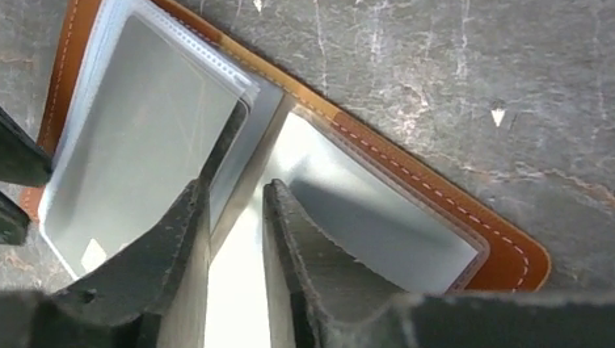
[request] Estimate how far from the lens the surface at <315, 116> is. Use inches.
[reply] Approx. 5.9 in.
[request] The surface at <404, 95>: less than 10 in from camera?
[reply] Yes.
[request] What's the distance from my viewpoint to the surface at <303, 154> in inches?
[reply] Approx. 6.0 in.
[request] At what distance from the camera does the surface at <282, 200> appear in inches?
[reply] Approx. 5.0 in.
